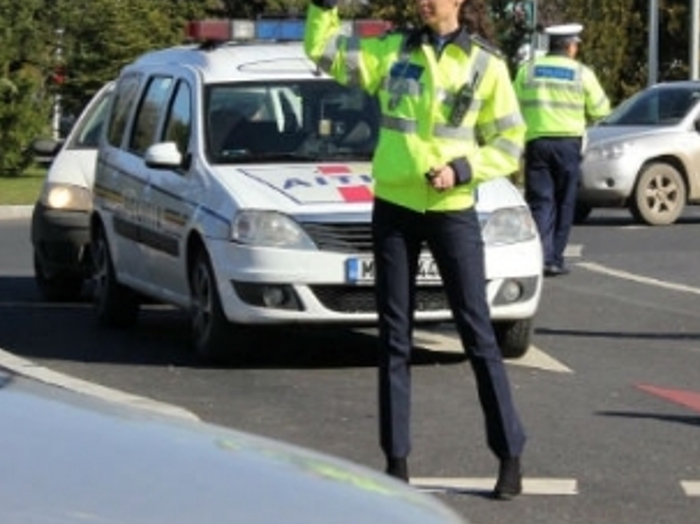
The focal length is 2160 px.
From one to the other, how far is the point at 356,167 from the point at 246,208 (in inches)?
29.3

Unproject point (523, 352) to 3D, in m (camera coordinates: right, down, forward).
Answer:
(0.91, 0.47, 11.28)

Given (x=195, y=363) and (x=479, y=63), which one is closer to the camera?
(x=479, y=63)

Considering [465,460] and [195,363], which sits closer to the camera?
[465,460]

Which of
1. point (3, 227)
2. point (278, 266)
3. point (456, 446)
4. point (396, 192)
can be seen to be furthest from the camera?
point (3, 227)

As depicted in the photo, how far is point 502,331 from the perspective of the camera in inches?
439

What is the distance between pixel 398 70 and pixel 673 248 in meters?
11.7

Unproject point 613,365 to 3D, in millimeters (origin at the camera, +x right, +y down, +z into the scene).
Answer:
(1366, 540, 11164)

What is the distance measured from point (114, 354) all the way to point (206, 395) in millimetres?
1786

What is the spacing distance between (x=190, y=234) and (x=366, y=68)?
388 centimetres

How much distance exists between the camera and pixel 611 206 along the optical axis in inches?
860

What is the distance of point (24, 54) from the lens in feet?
145

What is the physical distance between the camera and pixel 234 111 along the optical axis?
11.8m

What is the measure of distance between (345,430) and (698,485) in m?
1.88

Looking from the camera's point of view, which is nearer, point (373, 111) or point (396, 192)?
point (396, 192)

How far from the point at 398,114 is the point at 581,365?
401 centimetres

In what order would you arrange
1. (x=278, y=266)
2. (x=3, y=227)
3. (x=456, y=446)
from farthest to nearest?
(x=3, y=227)
(x=278, y=266)
(x=456, y=446)

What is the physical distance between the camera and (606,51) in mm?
29398

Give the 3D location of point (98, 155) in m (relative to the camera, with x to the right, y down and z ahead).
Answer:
(-1.55, -0.66, 13.35)

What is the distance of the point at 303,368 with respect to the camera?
1111 cm

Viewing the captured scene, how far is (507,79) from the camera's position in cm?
757

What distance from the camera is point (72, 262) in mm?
14265

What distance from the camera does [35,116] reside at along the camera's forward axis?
42329mm
